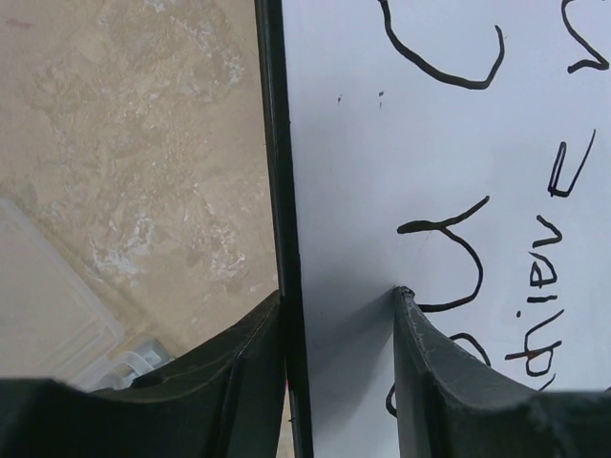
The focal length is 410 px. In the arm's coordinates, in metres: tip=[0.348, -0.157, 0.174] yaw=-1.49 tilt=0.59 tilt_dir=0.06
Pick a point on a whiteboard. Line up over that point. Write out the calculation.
Whiteboard: at (484, 112)
Spot straight below the gripper: (341, 299)
Gap right in the image: about 0.056 m
Gap up in the image: about 0.068 m
Image right, in the arm's axes = (cos(yaw), sin(yaw)) = (cos(-1.49), sin(-1.49)) = (0.081, -0.997)
Image up, in the arm's axes = (-sin(yaw), cos(yaw)) = (0.997, 0.081)
Move = gap right * image right + gap up * image up = 0.056 * (0.081, -0.997) + 0.068 * (0.997, 0.081) = (0.072, -0.050) m
Target = tip + move = (0.348, -0.157) + (0.072, -0.050) = (0.420, -0.207) m
Length of the move = sqrt(0.072^2 + (-0.050)^2) = 0.088 m
Lined up already (within 0.02 m)? 0.088 >= 0.02, so no
